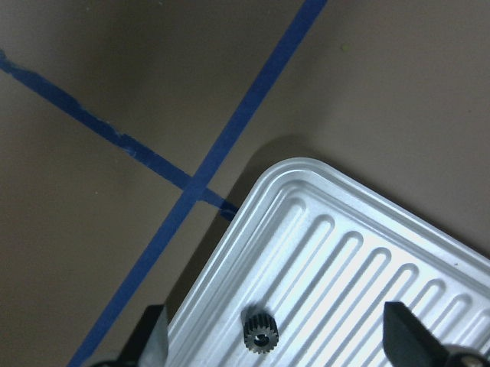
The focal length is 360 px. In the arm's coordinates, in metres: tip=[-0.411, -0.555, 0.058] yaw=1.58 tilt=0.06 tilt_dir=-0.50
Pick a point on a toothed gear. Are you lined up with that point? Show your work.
Toothed gear: pixel (261, 334)
Going straight down, the gripper lands at: (268, 259)
Offset right in the image ~ -0.005 m
Offset up in the image ~ -0.050 m
Image right, in the arm's axes = (cos(yaw), sin(yaw)) = (cos(1.58), sin(1.58)) = (-0.009, 1.000)
Image up, in the arm's axes = (-sin(yaw), cos(yaw)) = (-1.000, -0.009)
Move = offset right * image right + offset up * image up = -0.005 * (-0.009, 1.000) + (-0.050) * (-1.000, -0.009) = (0.050, -0.005) m
Target = tip + move = (-0.411, -0.555) + (0.050, -0.005) = (-0.361, -0.560) m
Length of the move = sqrt(0.050**2 + (-0.005)**2) = 0.050 m
Lined up (within 0.02 m)? 0.050 >= 0.02, so no
